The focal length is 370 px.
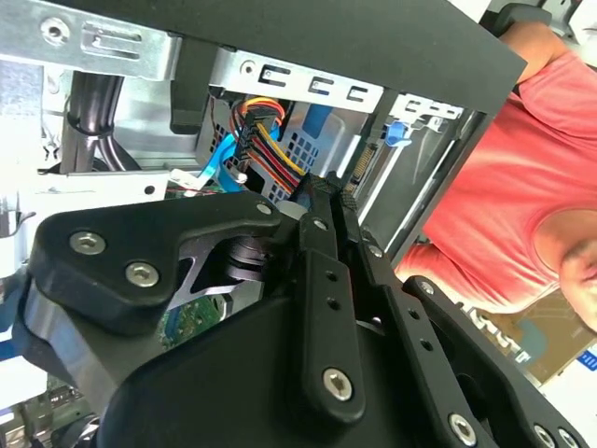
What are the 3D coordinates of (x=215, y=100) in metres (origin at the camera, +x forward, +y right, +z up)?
(0.281, -0.061, 0.093)

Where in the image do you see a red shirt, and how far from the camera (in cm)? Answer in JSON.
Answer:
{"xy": [522, 188], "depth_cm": 69.5}

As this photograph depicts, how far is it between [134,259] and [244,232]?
0.035m

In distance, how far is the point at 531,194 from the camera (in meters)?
0.687

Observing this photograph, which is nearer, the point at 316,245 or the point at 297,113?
the point at 316,245

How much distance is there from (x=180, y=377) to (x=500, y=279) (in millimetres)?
831

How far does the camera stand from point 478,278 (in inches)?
30.62

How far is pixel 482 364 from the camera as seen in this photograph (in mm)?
93

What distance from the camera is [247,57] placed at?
0.103 m

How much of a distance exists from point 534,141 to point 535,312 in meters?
2.078

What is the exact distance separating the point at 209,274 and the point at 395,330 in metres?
0.053

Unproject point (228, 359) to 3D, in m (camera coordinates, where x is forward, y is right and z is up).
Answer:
(0.066, -0.012, -0.025)

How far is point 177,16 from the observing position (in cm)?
8.5

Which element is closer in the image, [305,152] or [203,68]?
[203,68]

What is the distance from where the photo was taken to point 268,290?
0.112 m

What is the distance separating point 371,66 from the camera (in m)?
0.137

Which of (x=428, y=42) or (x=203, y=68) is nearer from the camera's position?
(x=203, y=68)

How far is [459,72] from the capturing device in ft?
0.590
